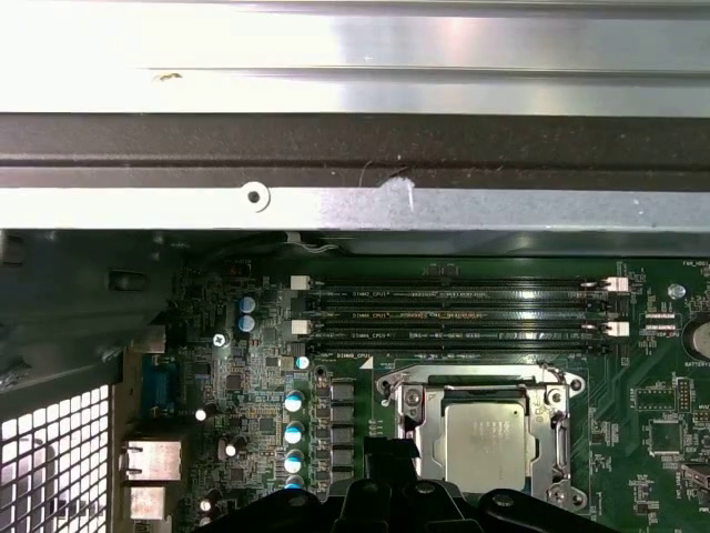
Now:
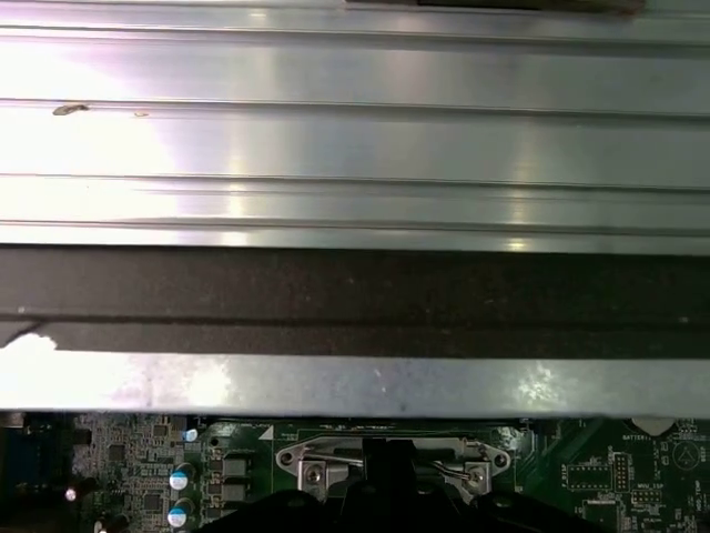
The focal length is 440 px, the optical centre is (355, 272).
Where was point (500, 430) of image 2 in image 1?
[575, 357]
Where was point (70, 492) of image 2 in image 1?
[199, 412]
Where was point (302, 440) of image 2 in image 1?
[399, 368]
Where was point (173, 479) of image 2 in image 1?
[288, 402]
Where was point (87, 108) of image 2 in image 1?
[180, 75]
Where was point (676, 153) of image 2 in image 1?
out of view
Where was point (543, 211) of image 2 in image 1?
hidden
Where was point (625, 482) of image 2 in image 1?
[687, 403]
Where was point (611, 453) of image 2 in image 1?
[675, 378]
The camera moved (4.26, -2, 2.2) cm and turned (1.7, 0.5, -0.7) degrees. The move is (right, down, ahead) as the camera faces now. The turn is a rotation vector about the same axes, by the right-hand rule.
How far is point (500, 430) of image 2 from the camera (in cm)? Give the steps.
Same point in image 1: (575, 357)
Lens distortion: small
With the camera's turn undone = (575, 357) rotated by (-1.7, -0.5, 0.7) degrees = (570, 373)
Parallax in x = 570 - 500 = 70 px
Pixels from centre = 570 - 355 = 215 px
Depth = (focal length * move right - pixels from centre * move ahead) / parallax = (440 * 4.26 - 215 * 2.2) / 70 = (1874.4 - 473) / 70 = 1401.4 / 70 = 20.0 cm
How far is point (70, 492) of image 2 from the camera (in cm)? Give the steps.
Same point in image 1: (199, 412)
Lens distortion: small
With the camera's turn undone = (199, 412) rotated by (-1.7, -0.5, 0.7) degrees = (191, 425)
Parallax in x = 191 - 70 = 121 px
Pixels from centre = 191 - 355 = -164 px
Depth = (focal length * move right - pixels from centre * move ahead) / parallax = (440 * 4.26 - (-164) * 2.2) / 121 = (1874.4 - (-360.8)) / 121 = 2235.2 / 121 = 18.5 cm
